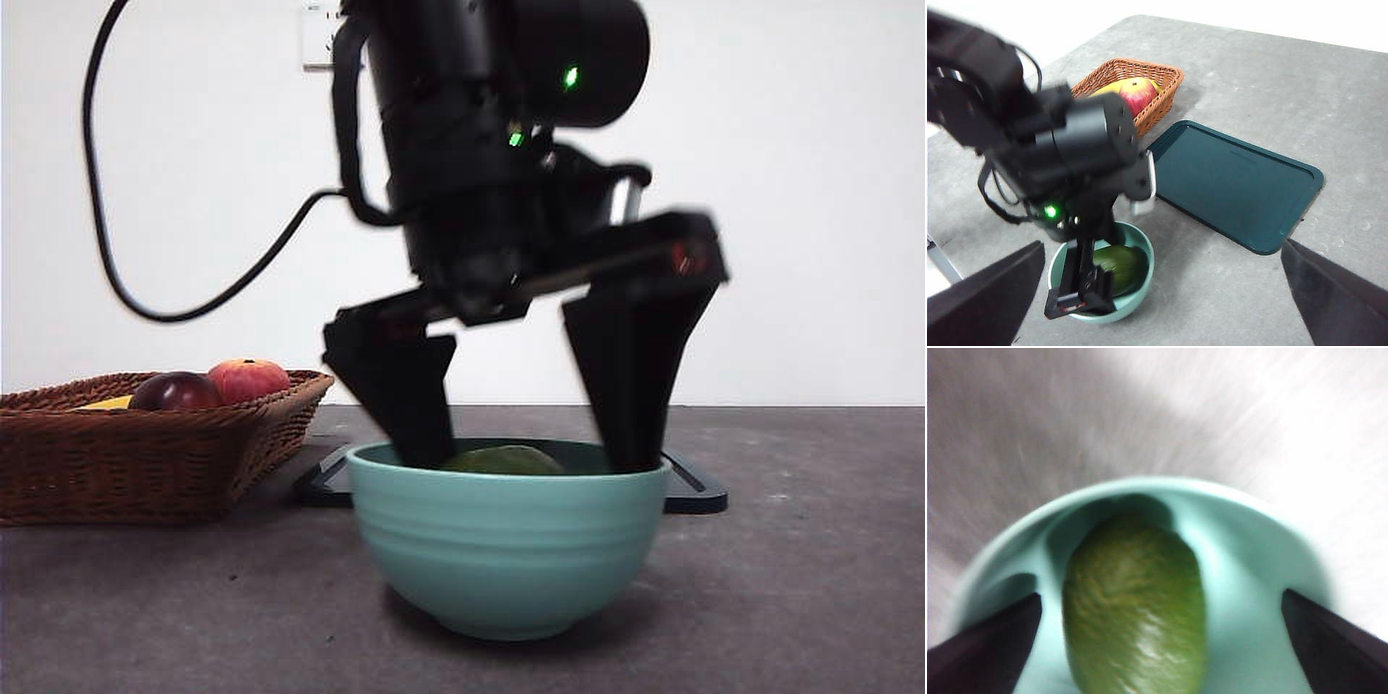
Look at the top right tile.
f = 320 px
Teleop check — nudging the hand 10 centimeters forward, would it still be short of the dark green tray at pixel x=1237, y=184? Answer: yep
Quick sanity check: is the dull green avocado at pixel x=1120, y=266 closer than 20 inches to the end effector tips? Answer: yep
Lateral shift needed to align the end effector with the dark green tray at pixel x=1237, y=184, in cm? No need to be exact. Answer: right by 11 centimeters
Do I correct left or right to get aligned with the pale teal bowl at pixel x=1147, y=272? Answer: left
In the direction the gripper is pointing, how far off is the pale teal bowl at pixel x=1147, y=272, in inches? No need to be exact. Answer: 8 inches
